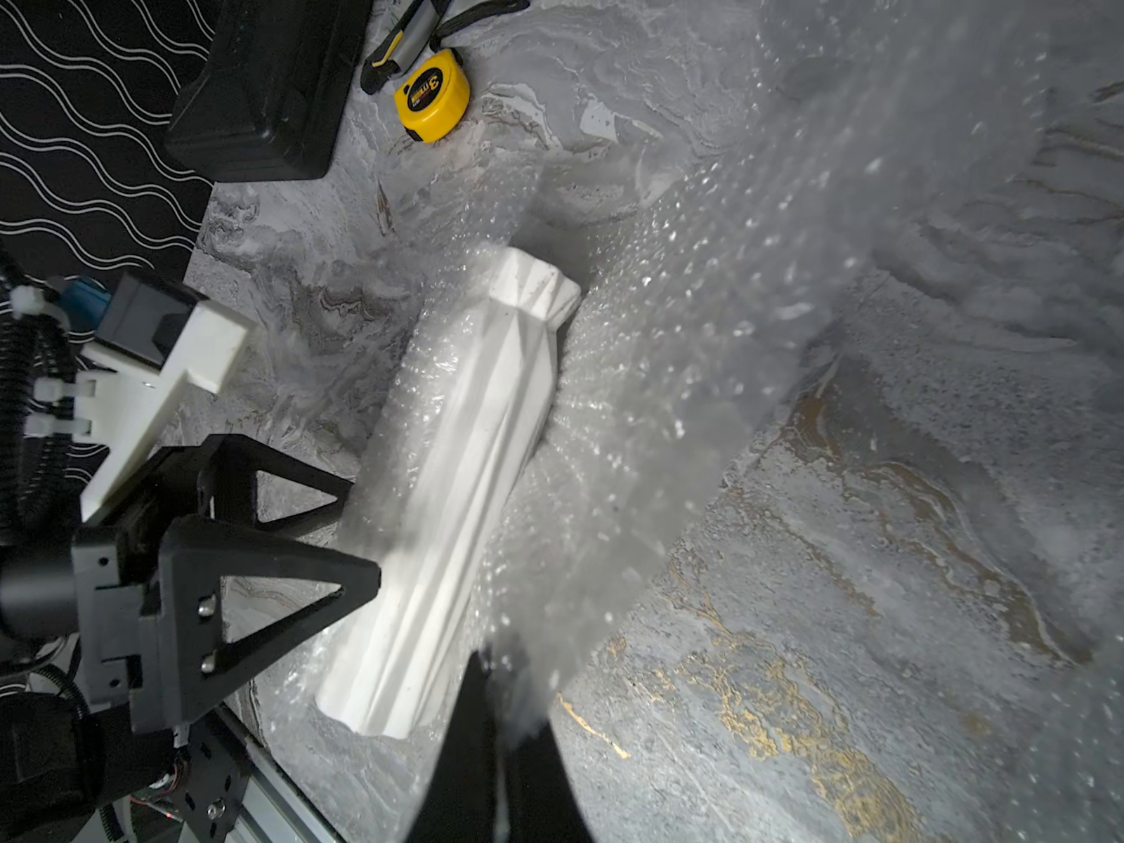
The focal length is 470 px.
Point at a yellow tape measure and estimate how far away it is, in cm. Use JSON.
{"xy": [434, 95], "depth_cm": 35.8}
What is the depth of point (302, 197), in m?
0.46
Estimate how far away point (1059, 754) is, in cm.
17.6
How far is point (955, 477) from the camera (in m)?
0.20
